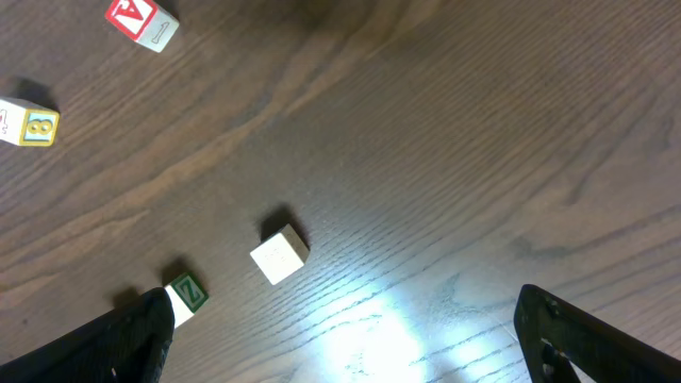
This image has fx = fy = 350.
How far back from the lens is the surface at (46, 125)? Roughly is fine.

28 cm

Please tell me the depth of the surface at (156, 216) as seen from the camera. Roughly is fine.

29 cm

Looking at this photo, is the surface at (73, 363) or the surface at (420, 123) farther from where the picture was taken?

the surface at (420, 123)

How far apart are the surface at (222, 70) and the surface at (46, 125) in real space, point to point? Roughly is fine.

15 cm

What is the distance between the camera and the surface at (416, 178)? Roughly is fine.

27 cm

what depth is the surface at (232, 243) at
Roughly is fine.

29 cm

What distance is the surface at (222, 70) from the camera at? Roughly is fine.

27 cm

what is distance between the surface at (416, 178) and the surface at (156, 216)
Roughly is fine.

22 cm

